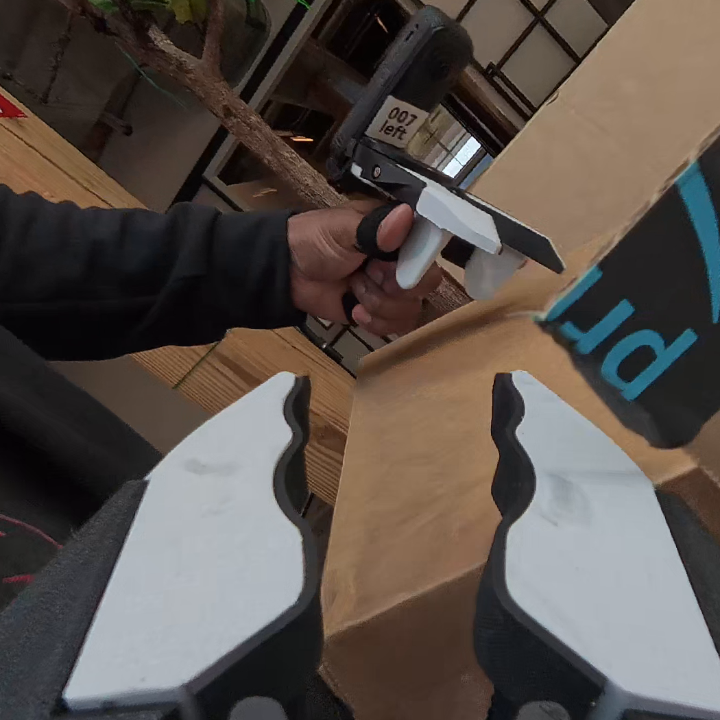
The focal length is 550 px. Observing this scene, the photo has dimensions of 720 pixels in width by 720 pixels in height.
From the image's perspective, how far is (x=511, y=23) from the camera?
3.925 m

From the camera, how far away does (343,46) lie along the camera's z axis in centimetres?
448.1

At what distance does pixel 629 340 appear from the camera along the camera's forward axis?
0.088 m

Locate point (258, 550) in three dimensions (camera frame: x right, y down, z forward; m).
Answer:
(-0.014, 0.028, 0.078)

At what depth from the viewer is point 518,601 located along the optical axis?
0.068 meters

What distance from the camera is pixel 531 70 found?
3.981m

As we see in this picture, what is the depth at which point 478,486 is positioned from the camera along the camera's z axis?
0.626 feet

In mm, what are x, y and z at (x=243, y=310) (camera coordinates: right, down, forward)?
(-83, -32, 428)

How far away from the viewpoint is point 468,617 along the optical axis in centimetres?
15.0

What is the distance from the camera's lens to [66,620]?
69mm

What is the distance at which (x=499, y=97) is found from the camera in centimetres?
387.9

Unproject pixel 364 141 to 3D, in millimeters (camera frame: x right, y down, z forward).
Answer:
(7, -139, 383)
